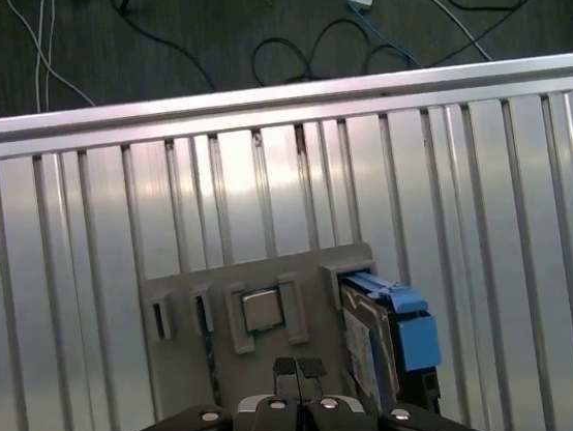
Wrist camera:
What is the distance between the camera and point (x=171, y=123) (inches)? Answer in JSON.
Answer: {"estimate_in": 15}
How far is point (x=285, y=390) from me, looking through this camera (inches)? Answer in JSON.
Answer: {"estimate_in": 5}
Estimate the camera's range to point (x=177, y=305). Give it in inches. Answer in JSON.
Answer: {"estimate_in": 14}
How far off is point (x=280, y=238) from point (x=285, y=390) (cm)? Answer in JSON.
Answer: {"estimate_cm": 24}
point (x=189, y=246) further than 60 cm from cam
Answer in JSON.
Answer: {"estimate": false}
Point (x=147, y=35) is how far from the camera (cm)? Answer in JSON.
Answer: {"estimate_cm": 120}
